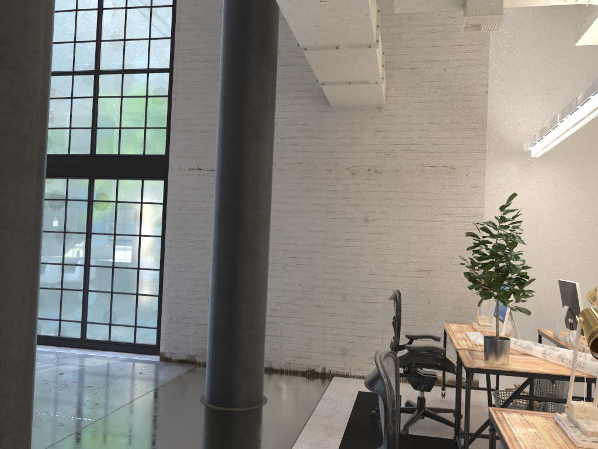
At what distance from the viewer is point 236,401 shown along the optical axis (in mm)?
4495

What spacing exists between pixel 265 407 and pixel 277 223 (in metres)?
2.15

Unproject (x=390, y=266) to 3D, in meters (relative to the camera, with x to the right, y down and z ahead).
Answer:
(1.00, 0.37, 5.65)

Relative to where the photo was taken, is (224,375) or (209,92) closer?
(224,375)

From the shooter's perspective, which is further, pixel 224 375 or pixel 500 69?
pixel 500 69

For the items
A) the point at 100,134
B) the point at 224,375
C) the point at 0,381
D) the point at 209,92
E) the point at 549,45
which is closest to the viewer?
the point at 0,381

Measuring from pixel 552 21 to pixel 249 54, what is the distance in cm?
325

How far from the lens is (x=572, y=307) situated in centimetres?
416

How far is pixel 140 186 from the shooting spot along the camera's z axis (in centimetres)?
665

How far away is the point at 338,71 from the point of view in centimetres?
462

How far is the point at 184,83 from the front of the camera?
622cm

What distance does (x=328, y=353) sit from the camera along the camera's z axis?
5.75 meters

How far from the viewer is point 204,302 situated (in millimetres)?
6073

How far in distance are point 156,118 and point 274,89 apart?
2.47 meters

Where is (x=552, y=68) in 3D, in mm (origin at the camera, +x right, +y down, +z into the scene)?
(2630, -1706, 5380)

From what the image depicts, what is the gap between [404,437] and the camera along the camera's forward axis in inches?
153

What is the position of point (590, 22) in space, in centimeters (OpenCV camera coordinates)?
(211, -151, 374)

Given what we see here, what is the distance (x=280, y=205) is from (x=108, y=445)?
3.14 metres

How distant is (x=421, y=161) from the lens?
5.62 meters

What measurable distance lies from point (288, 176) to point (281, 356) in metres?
2.04

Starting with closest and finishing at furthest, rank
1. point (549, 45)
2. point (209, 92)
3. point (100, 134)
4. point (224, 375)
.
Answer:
1. point (224, 375)
2. point (549, 45)
3. point (209, 92)
4. point (100, 134)

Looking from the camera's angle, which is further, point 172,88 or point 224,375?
point 172,88

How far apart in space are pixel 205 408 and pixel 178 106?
357cm
